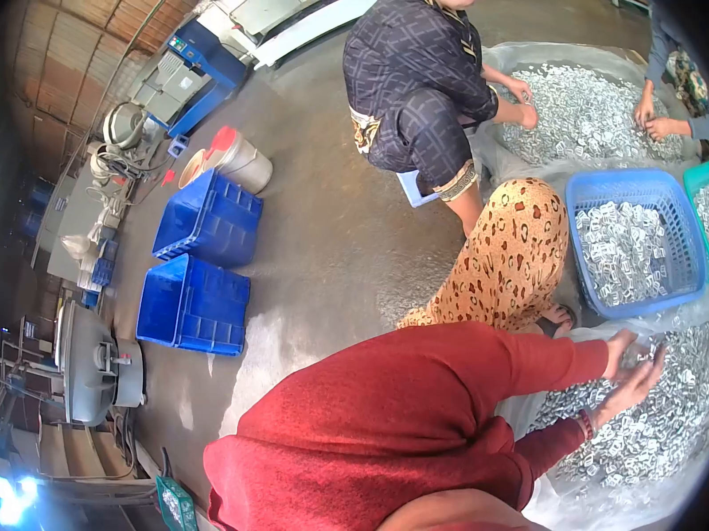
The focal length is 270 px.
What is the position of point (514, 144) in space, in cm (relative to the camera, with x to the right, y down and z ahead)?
(51.2, -38.3, 69.1)

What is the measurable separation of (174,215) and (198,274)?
0.816 meters

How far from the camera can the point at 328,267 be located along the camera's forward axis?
1090mm

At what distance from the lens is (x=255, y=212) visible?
1.405m

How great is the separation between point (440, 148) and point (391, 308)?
1.933 ft

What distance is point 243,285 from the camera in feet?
4.221

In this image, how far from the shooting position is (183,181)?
60.47 inches

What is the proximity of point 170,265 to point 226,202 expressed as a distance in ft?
1.410

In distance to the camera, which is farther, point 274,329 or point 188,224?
point 188,224

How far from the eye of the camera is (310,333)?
3.362 ft

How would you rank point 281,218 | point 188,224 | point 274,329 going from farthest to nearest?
point 188,224
point 281,218
point 274,329

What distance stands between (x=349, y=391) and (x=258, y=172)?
1563 millimetres

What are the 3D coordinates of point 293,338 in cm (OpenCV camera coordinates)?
(-24.5, 29.8, 105.9)

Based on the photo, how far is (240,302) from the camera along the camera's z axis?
1249mm

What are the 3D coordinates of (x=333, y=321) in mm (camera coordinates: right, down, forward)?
(-77, 210, 996)

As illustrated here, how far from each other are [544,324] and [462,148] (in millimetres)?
420

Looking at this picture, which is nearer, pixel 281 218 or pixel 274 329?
pixel 274 329

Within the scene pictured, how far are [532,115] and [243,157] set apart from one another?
1.370 meters

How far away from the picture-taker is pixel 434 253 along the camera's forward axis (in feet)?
2.948

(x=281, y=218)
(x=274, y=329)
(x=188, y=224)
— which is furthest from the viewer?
(x=188, y=224)

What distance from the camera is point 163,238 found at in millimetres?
1442

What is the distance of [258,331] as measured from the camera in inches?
46.12
